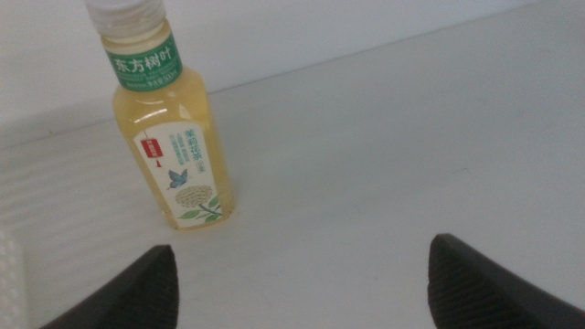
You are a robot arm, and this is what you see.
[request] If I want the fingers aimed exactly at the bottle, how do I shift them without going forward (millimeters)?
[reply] Left 85 millimetres; up 4 millimetres
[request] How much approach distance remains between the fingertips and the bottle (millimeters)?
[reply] 154 millimetres
